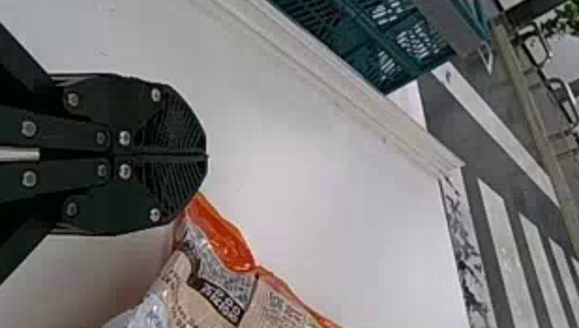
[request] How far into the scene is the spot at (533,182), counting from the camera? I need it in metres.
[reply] It's about 4.82 m away.
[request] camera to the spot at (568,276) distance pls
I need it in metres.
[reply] Maybe 4.33 m.
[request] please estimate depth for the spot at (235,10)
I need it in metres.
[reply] Estimated at 0.36 m.
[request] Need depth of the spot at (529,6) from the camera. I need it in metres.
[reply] I'd say 8.27 m.
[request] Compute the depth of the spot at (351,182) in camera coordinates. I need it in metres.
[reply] Roughly 0.42 m.
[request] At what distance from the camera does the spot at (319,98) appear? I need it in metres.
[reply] 0.44 m, roughly.
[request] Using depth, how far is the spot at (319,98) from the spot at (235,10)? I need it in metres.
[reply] 0.13 m or so.
